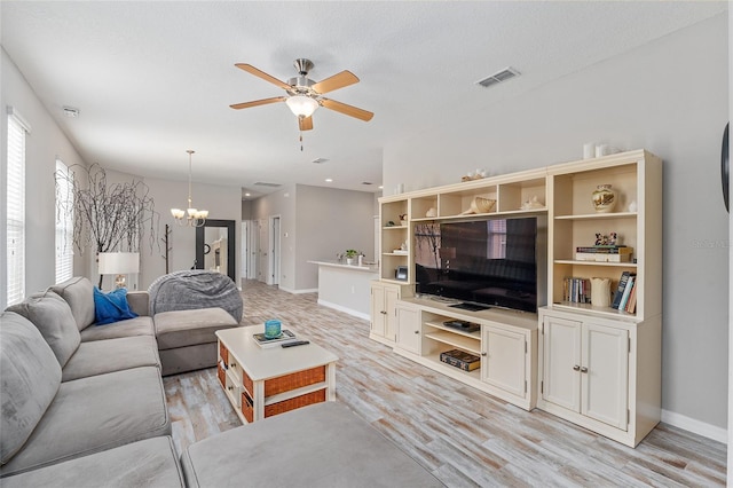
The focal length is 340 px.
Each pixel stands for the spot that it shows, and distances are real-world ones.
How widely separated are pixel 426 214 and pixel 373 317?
1493 mm

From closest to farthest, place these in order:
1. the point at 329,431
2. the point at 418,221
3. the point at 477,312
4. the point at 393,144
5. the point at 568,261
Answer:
the point at 329,431
the point at 568,261
the point at 477,312
the point at 418,221
the point at 393,144

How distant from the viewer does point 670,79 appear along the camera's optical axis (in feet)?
7.84

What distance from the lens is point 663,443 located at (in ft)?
7.10

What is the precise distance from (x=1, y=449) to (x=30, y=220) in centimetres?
276

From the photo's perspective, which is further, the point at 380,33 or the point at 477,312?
the point at 477,312

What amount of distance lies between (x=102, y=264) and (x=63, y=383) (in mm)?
2420

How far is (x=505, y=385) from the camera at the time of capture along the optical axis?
277 cm

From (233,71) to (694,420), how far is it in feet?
14.0

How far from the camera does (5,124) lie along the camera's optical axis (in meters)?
2.53

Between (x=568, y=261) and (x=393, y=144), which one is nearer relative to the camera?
(x=568, y=261)

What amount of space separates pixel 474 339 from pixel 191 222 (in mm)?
6483

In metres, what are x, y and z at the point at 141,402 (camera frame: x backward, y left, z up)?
(-1.71, 1.14, -0.80)

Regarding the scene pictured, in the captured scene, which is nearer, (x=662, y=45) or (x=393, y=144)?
(x=662, y=45)

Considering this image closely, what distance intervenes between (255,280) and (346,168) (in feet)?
19.8

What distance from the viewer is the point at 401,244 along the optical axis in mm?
4645

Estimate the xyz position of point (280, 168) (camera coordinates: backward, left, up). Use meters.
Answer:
(-6.56, 1.67, 1.45)

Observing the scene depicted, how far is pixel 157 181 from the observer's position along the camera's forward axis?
301 inches

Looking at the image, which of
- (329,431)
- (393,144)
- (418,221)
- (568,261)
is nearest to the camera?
(329,431)

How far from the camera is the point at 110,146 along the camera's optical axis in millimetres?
5008

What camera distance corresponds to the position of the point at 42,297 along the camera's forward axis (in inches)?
94.0

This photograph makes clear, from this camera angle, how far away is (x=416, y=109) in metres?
3.63

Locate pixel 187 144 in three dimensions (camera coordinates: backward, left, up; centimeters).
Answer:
(-493, 260, 144)
